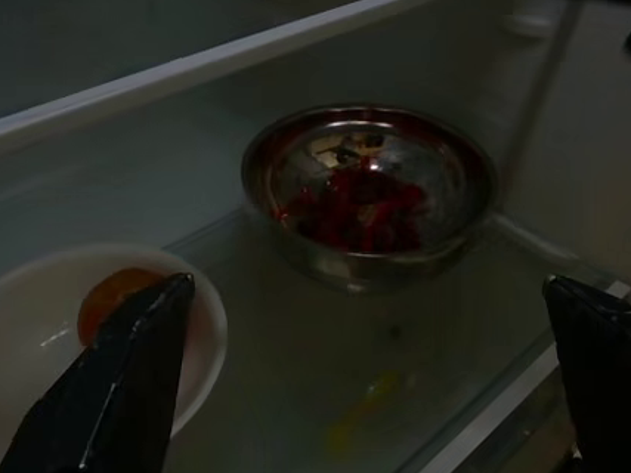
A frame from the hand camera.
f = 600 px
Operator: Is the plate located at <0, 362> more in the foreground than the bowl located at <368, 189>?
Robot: Yes
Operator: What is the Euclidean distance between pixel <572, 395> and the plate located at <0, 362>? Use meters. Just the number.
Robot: 0.36
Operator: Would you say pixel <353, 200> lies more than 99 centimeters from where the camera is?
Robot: No
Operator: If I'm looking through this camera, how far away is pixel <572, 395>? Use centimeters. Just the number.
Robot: 10
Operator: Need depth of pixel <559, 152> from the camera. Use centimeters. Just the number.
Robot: 45
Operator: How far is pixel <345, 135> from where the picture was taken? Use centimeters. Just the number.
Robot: 47
